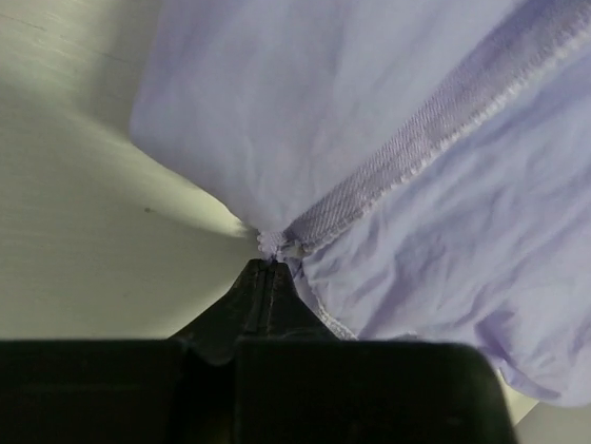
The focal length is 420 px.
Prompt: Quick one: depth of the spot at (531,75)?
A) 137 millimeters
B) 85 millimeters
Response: A

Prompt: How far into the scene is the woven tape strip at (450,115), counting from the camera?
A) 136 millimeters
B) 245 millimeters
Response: A

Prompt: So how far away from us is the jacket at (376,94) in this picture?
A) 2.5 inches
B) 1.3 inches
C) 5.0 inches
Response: C

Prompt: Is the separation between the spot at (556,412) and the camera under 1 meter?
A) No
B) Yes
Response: B

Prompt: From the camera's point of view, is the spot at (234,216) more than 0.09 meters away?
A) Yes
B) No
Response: A

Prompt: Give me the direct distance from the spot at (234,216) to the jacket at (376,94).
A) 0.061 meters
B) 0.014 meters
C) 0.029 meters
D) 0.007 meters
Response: A

